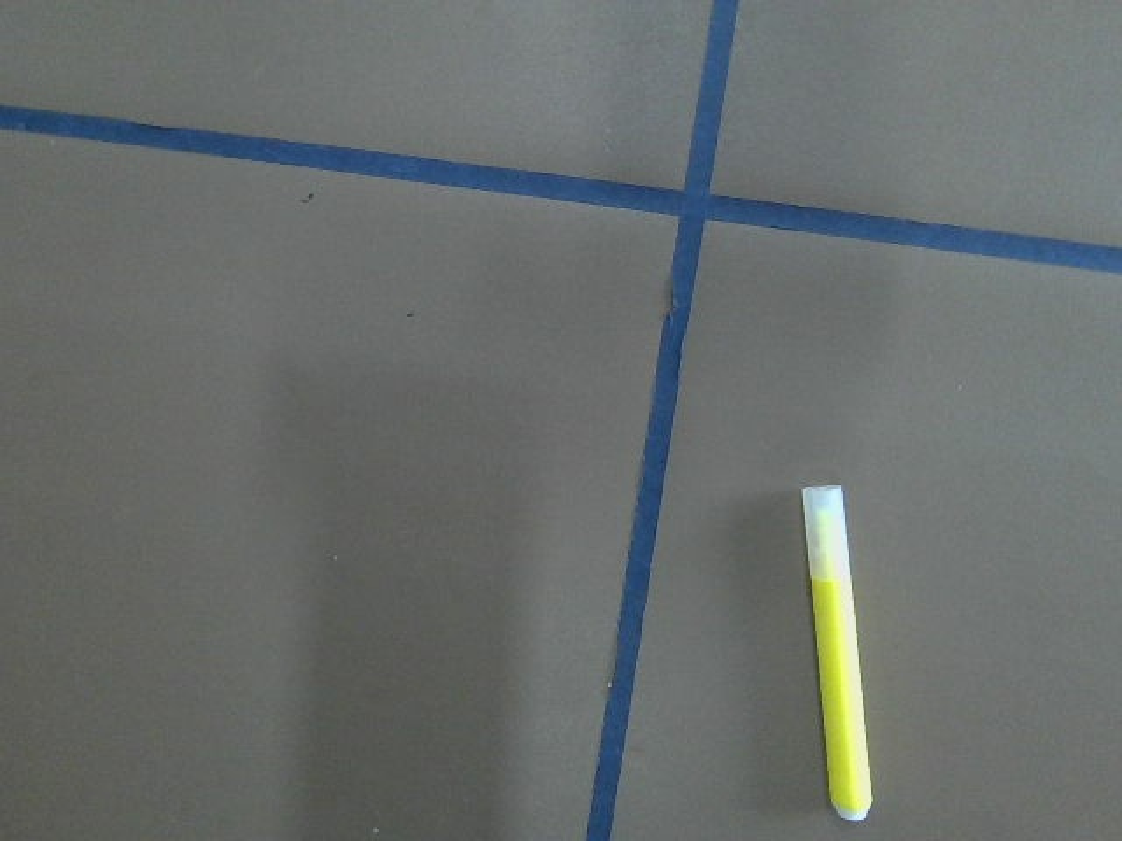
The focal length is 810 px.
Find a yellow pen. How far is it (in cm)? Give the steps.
Pixel: (824, 503)
Edges: (817, 655), (859, 651)
Span in the image = sqrt((859 - 817)^2 + (655 - 651)^2) = 42 px
Real span: about 1.7 cm
Distance = focal length * real span / span in the image = 810 * 1.7 / 42 = 32.8 cm
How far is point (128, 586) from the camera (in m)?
0.346
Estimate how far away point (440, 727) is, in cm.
34.0
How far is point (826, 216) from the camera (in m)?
0.328
